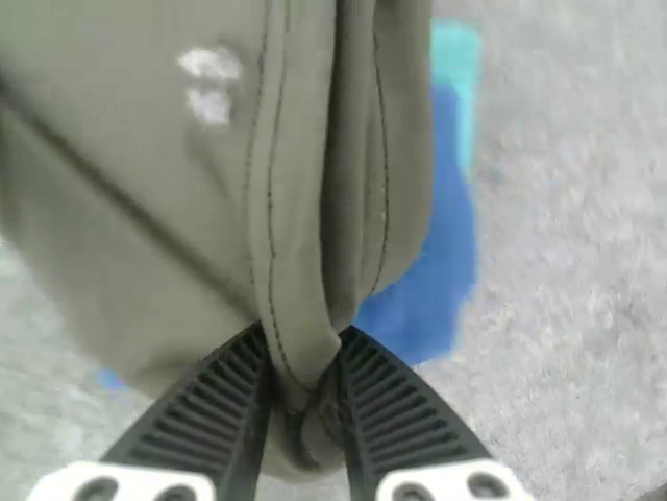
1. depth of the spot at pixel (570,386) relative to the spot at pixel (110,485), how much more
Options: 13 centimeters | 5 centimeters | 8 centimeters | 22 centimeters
22 centimeters
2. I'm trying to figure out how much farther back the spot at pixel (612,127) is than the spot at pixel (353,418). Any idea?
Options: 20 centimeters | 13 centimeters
20 centimeters
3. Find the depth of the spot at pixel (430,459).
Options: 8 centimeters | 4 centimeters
8 centimeters
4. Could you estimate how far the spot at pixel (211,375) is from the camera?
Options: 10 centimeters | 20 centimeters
10 centimeters
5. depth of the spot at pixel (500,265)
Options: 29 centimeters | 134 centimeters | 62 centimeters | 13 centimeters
29 centimeters
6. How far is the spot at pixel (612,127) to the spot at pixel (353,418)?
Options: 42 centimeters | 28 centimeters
28 centimeters
